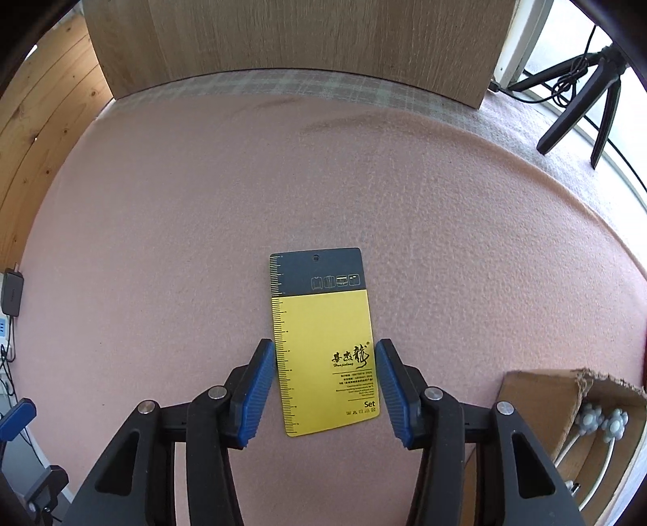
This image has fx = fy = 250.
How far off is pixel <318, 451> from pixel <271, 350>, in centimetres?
roughly 6.2 centimetres

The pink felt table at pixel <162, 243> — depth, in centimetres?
roughly 14.3 centimetres

